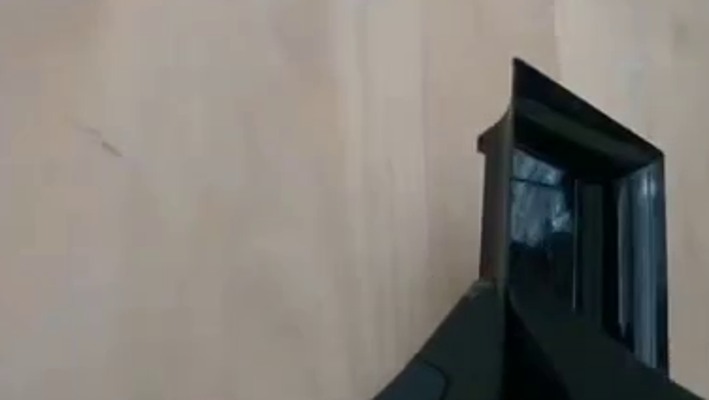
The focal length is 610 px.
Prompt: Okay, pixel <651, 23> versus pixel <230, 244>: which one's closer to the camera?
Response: pixel <230, 244>

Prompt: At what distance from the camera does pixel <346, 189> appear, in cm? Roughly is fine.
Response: 17 cm

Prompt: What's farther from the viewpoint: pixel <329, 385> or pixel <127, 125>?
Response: pixel <127, 125>

